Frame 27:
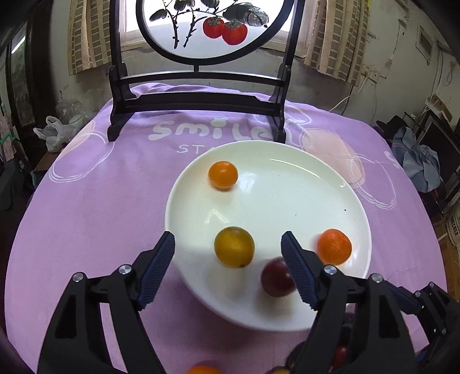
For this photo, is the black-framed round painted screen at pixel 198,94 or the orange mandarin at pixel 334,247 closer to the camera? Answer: The orange mandarin.
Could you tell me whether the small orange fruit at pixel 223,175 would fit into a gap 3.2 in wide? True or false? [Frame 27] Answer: True.
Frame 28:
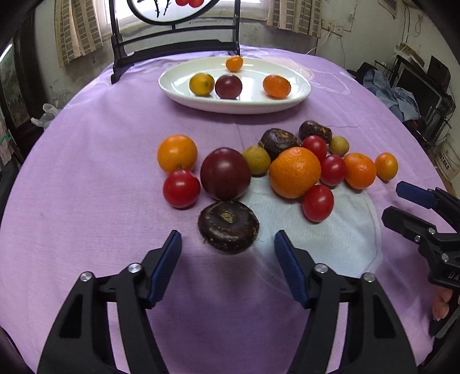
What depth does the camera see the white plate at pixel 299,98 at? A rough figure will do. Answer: Roughly 8 in.
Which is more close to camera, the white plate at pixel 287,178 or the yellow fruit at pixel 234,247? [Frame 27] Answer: The yellow fruit.
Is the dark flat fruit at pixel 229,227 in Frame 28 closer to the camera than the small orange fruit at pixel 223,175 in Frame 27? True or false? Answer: True.
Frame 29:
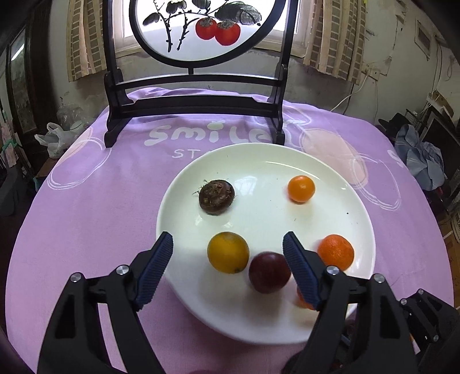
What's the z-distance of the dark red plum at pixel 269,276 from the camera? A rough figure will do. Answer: Roughly 5 in.
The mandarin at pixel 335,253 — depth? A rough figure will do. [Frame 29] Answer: Roughly 6 in.
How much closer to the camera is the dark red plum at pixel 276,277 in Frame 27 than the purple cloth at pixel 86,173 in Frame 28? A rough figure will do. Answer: 1 in.
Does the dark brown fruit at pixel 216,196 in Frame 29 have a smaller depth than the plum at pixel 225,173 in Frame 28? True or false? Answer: False.
